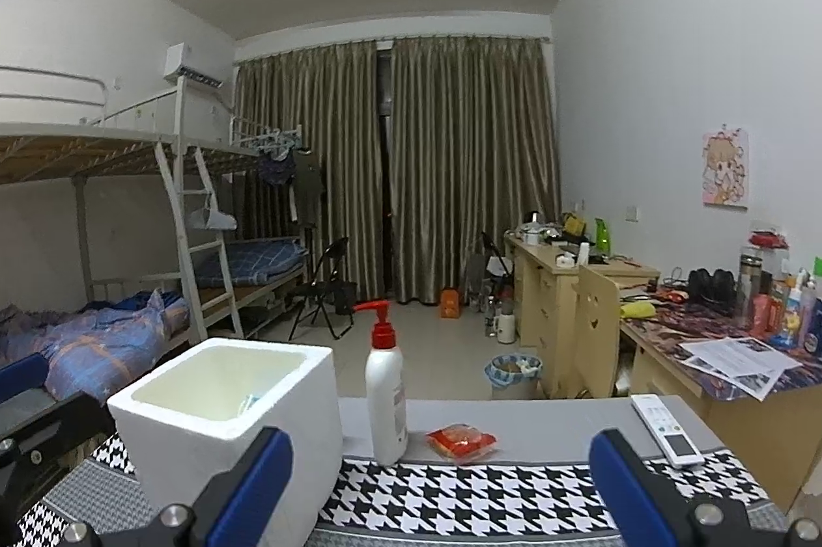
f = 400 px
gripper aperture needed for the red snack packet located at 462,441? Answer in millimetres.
Around 71 mm
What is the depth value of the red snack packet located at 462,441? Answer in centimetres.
Around 47.9 cm
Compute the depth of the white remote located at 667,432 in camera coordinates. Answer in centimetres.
Around 47.4 cm
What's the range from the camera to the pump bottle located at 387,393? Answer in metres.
Around 0.441 m
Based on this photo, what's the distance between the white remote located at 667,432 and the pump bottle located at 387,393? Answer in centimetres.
Around 38.3 cm
